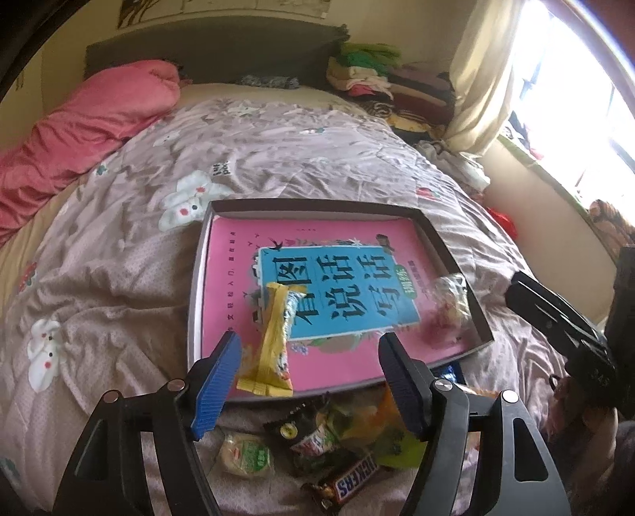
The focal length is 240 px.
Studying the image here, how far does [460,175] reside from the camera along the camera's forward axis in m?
1.175

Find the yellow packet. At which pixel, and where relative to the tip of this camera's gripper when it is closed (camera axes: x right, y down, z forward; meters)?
(274,341), offset (-0.029, 0.018, 0.047)

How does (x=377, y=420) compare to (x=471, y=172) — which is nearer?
(x=377, y=420)

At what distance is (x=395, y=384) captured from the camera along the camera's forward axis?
0.087 m

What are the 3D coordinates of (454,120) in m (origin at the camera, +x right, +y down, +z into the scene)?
(1.011, -1.084, 1.290)

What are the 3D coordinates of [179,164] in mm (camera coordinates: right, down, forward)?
(-241, -194, 368)

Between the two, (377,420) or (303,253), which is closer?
(377,420)

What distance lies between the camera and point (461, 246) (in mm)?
355

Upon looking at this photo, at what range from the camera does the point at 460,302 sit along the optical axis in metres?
0.227

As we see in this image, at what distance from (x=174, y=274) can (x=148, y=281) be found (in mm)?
28

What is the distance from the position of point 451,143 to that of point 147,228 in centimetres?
175.7

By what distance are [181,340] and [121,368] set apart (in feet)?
0.214

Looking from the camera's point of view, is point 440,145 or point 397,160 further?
point 440,145

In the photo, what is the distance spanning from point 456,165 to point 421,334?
54.52 inches

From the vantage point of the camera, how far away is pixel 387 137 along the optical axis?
30.62 inches

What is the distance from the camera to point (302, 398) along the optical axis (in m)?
0.160

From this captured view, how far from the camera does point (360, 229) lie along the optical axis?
32.8cm

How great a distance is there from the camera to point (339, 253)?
29.2 centimetres
